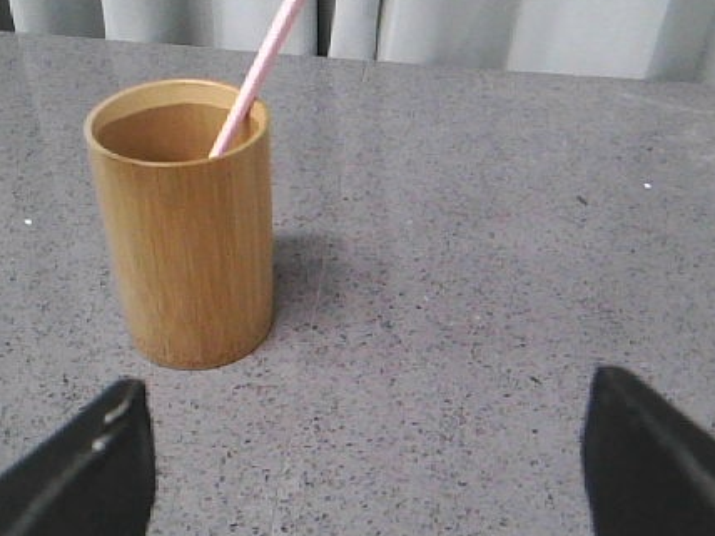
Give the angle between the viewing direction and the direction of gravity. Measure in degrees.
49°

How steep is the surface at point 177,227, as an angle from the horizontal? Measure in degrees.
89°

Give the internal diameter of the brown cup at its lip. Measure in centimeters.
7 centimetres

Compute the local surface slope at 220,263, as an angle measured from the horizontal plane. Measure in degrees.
88°

